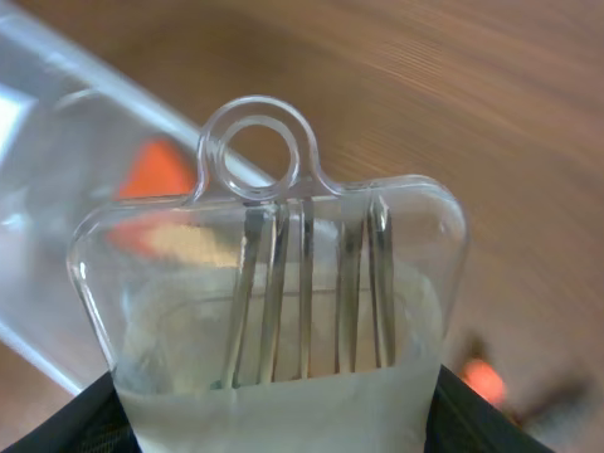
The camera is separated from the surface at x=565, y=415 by 316 mm.
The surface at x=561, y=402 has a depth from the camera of 316 mm.
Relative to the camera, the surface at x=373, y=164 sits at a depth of 332 mm.
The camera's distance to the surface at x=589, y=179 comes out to 312 mm.
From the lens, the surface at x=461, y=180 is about 323 mm away.
